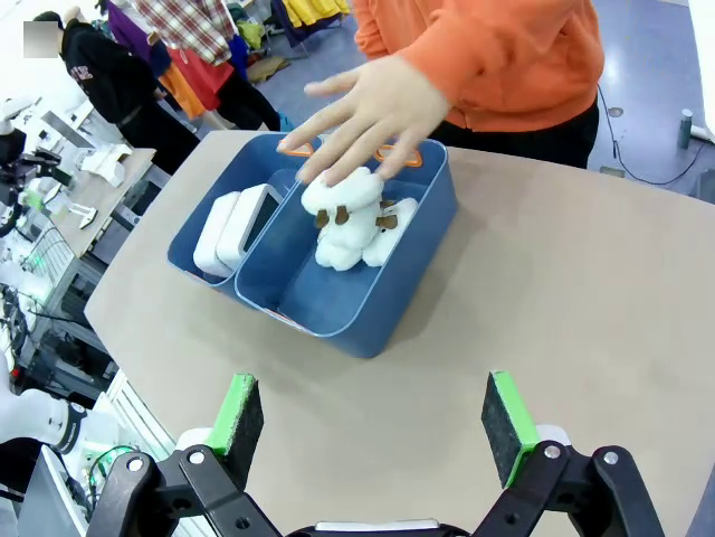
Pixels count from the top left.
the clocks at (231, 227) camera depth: 58.5 centimetres
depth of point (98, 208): 162.4 centimetres
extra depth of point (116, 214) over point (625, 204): 114.8 centimetres
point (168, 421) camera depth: 56.5 centimetres
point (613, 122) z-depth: 153.9 centimetres
